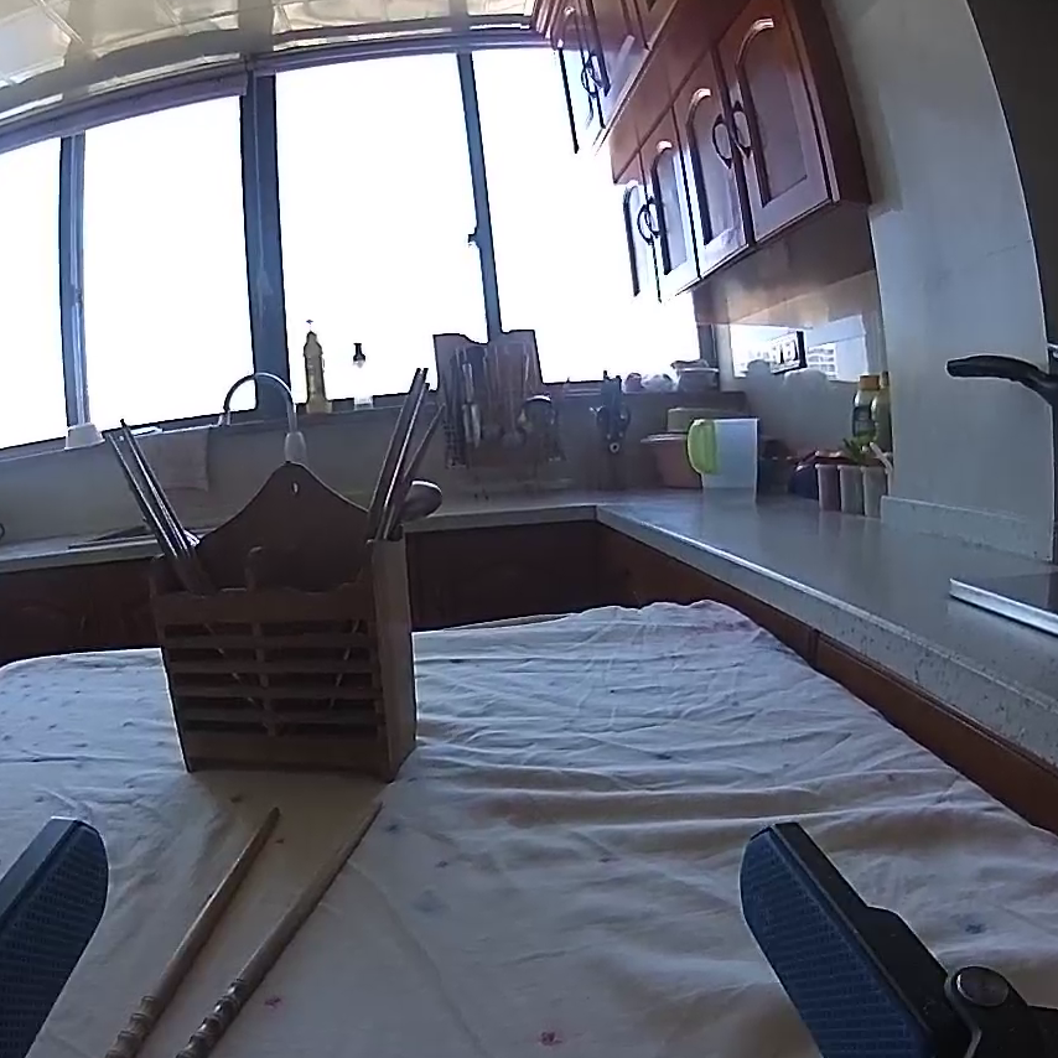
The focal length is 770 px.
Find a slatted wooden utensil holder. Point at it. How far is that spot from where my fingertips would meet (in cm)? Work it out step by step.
Where the fingertips would meet: at (425, 814), depth ≈ 12.9 cm
Slatted wooden utensil holder: at (289, 668), depth ≈ 43.8 cm
Ahead = object depth - fingertip depth = 43.8 - 12.9 = 30.9 cm
Right of the fingertips ≈ -7.6 cm
Down from the fingertips ≈ 0.1 cm
Distance = √(ahead² + right² + down²) = √(30.9² + (-7.6)² + 0.1²) = 31.8 cm
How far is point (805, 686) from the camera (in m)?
0.500
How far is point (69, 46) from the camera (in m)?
1.695
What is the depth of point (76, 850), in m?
0.094
